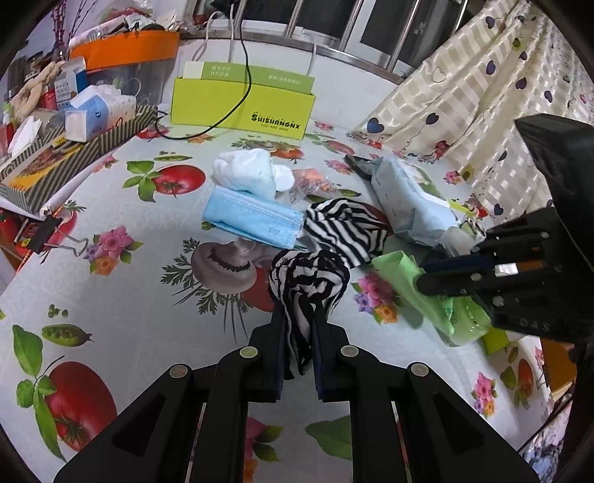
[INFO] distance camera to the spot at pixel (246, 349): 79 mm.
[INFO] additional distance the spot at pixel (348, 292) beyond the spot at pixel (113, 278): 54 mm.
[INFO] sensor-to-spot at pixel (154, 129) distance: 315 mm.
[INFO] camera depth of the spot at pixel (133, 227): 172 mm.
